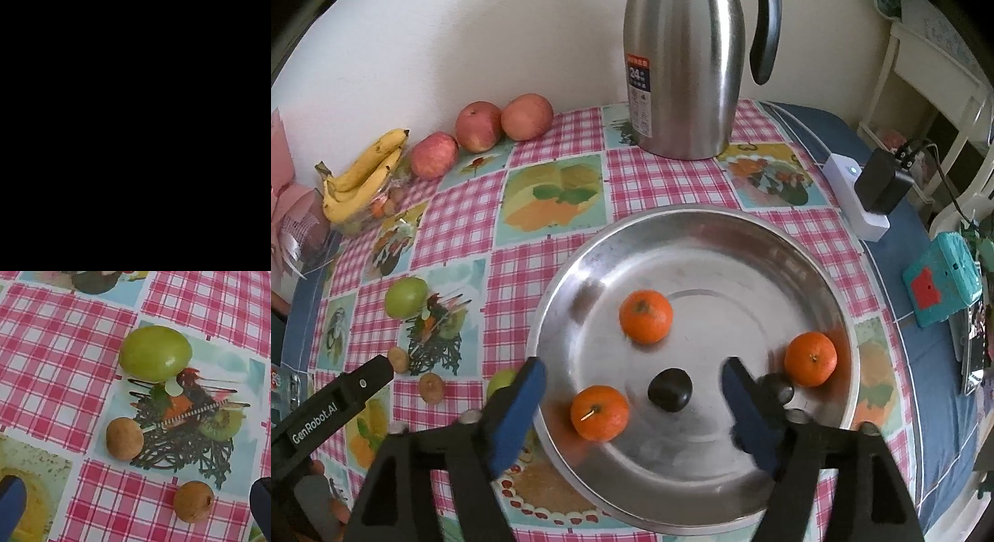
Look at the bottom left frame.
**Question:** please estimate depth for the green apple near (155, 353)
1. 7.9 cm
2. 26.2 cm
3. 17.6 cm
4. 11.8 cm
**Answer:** 3. 17.6 cm

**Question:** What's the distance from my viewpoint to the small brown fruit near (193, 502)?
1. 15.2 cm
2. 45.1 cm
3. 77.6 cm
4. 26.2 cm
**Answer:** 1. 15.2 cm

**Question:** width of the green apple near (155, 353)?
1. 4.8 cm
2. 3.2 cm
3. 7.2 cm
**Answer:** 1. 4.8 cm

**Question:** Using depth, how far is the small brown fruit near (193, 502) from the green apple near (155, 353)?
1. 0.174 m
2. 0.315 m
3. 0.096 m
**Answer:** 3. 0.096 m

